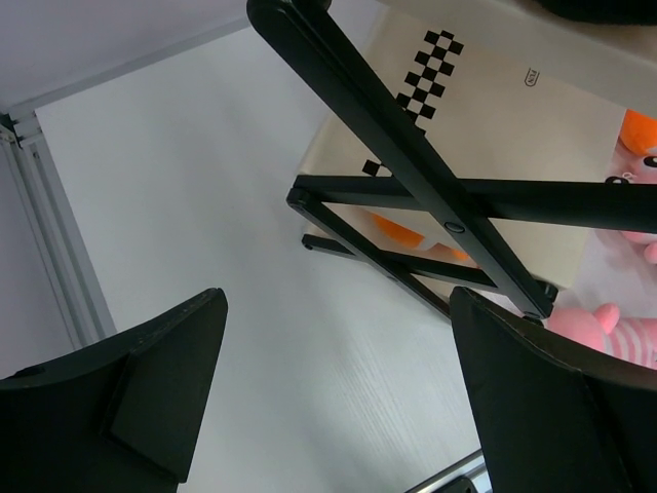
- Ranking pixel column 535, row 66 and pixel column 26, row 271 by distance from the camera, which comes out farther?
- pixel column 26, row 271
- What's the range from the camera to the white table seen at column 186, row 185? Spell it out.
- five hundred seventy-three millimetres
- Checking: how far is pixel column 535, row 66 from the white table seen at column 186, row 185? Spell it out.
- five hundred ten millimetres
